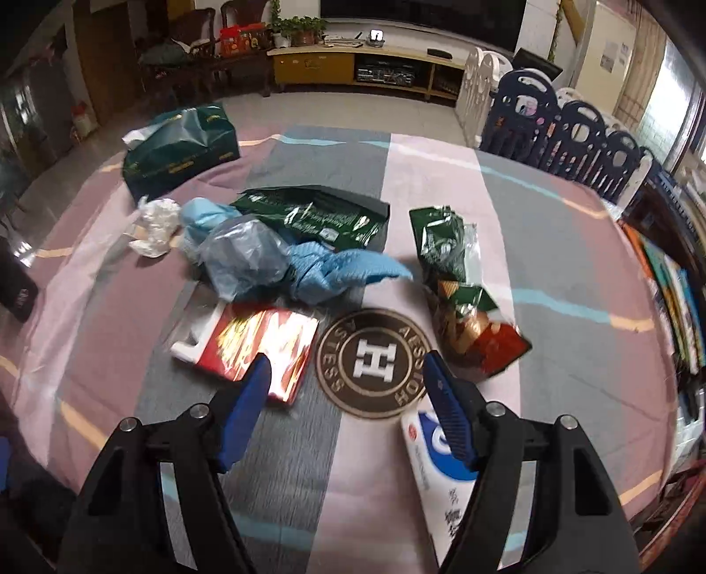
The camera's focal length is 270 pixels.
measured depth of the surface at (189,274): 21.5 centimetres
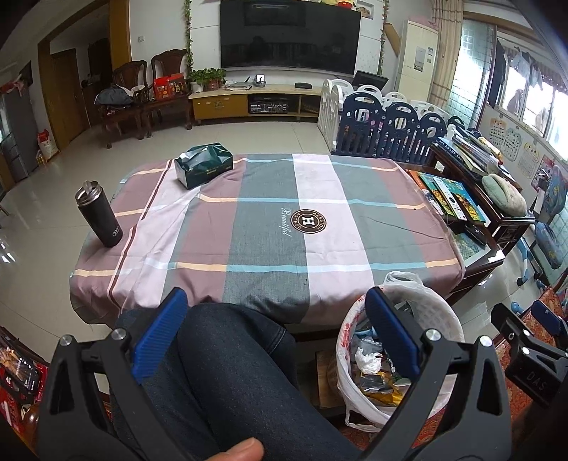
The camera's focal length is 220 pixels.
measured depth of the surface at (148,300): 34.3 centimetres
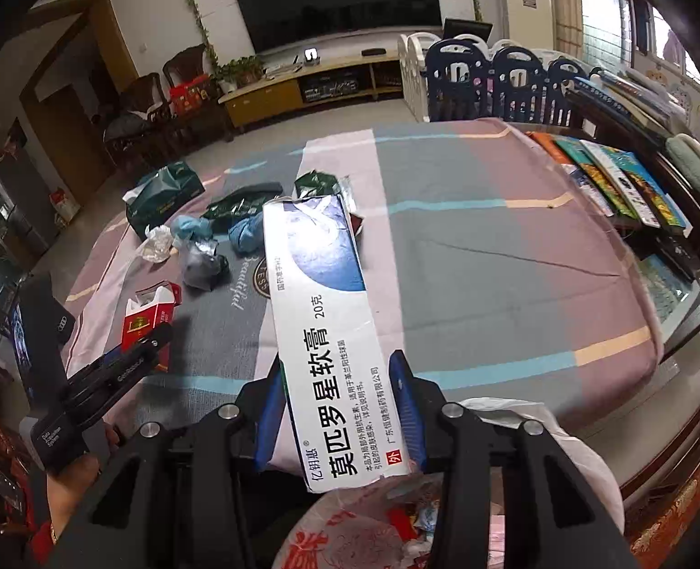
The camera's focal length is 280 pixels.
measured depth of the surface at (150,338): 18.6 centimetres
